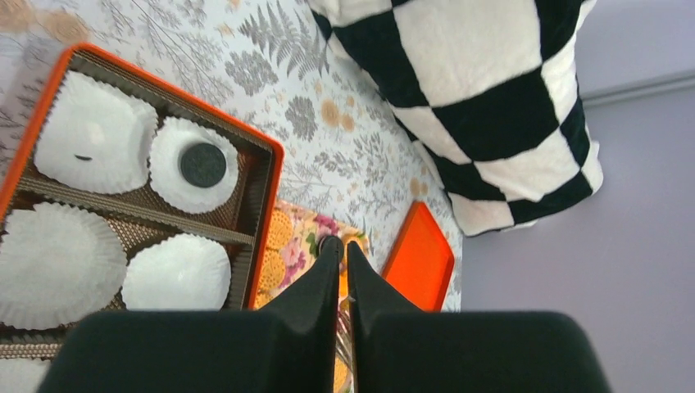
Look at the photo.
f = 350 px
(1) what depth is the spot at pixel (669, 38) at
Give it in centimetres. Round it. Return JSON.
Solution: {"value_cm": 63}
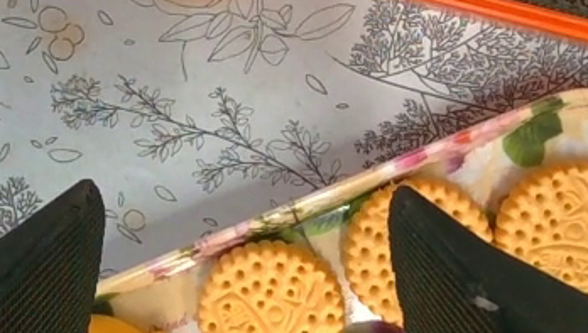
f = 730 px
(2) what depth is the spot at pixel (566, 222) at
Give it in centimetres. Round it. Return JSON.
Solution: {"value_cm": 23}
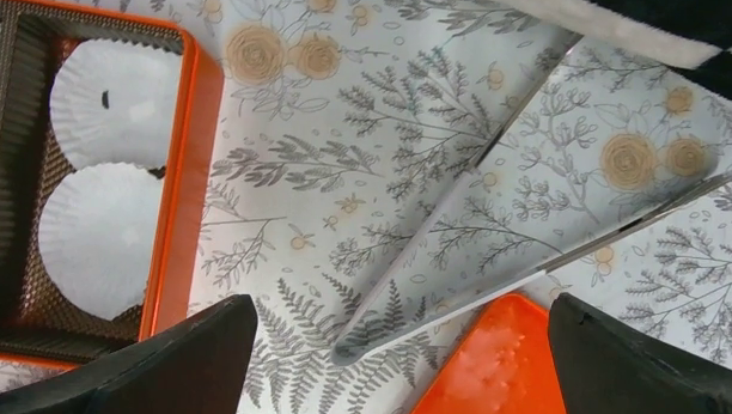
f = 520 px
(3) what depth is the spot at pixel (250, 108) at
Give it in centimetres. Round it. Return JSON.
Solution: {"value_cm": 35}
